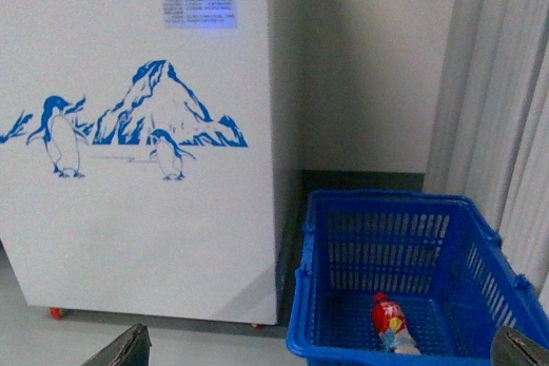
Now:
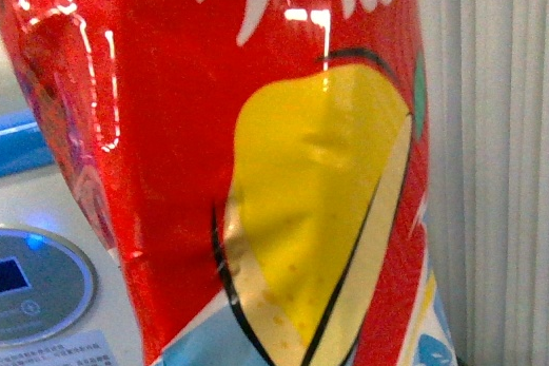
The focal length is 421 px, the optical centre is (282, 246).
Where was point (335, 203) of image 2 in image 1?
out of view
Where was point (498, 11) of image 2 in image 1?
out of view
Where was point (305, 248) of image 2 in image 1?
out of view
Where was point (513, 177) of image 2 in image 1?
out of view
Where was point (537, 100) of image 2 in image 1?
out of view
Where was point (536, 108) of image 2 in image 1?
out of view
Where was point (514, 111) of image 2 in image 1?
out of view
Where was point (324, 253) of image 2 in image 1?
out of view
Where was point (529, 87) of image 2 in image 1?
out of view
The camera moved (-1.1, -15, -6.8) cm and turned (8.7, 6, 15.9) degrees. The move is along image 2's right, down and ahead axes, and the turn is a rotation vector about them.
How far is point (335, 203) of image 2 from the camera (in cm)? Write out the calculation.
In image 1: out of view, so can't triangulate
Estimated depth ≈ 6.1 cm
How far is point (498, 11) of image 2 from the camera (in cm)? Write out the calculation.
In image 1: out of view, so can't triangulate
Estimated depth ≈ 45.8 cm
